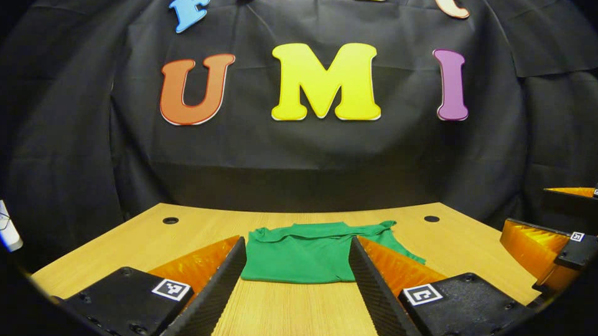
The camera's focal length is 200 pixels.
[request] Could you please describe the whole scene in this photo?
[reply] A gripper with orange and black fingers reaches over a light wooden table, where a piece of green fabric is laid out. Behind the table hangs a black cloth backdrop decorated with large colourful letters. Part of another similar orange and black device is visible at the right edge.
[request] Depth to point <304, 30>, please. I need it in m. Return JSON.
[reply] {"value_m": 0.518}
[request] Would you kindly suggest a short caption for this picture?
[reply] Robot gripper facing fabric on a table
[request] distance point <304, 30> and the green shirt located at <313, 251>
I need it in m. Return JSON.
[reply] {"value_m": 0.737}
[request] What depth would a depth sensor at the camera report for the black cloth wall located at <295, 150> in m? Return JSON.
[reply] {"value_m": 0.584}
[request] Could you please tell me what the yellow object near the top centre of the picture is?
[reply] A yellow letter M
